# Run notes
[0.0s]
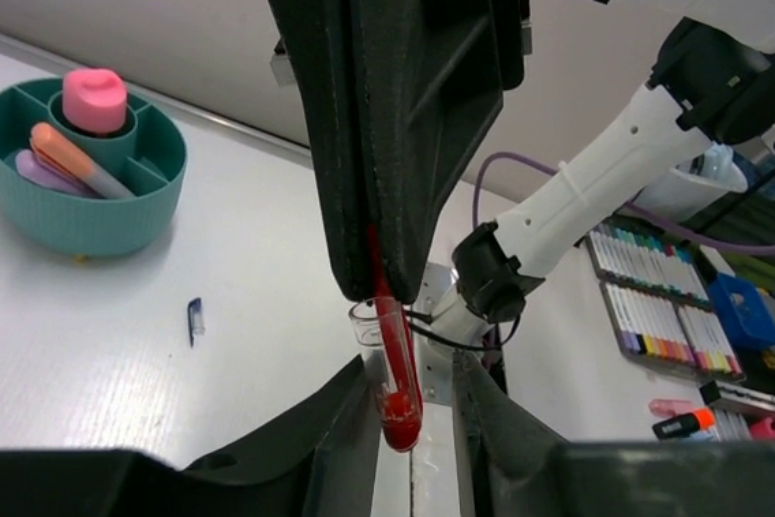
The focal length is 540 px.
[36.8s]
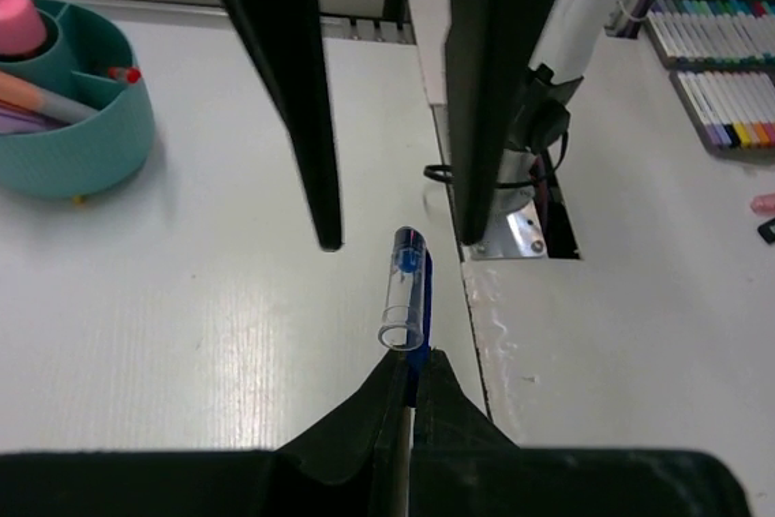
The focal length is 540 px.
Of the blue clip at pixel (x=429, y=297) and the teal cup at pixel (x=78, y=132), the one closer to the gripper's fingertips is the blue clip.
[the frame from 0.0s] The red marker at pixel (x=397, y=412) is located 0.029 meters from the end effector's fingertips.
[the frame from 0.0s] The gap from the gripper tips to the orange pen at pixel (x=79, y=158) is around 0.393 meters.
